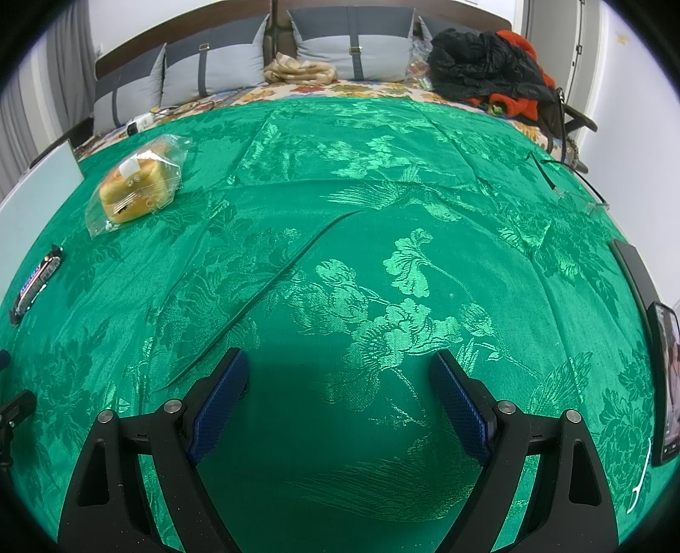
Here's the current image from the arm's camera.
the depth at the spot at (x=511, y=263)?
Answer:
about 0.151 meters
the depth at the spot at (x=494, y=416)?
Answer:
about 0.064 meters
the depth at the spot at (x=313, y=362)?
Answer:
about 0.117 meters
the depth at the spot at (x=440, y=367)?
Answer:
about 0.100 meters
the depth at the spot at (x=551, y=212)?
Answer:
about 0.195 meters
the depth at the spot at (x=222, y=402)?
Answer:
about 0.082 meters
